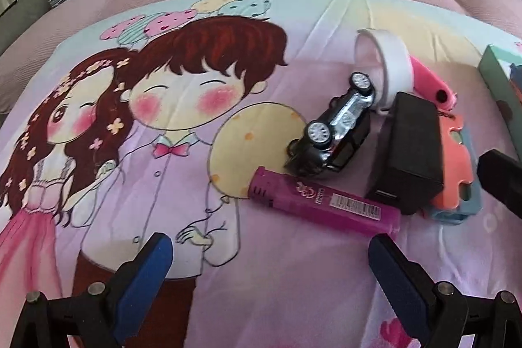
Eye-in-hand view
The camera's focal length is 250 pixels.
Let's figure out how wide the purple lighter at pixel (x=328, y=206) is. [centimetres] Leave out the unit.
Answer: 1.8
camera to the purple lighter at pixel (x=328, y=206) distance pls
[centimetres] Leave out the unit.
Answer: 11.5
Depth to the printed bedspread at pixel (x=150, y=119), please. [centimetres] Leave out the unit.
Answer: 16.4
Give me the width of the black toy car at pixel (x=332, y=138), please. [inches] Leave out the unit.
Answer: 1.0
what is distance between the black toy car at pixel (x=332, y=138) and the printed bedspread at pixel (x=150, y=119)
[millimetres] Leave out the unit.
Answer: 126
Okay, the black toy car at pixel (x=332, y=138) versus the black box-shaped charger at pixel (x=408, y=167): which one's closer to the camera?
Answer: black box-shaped charger
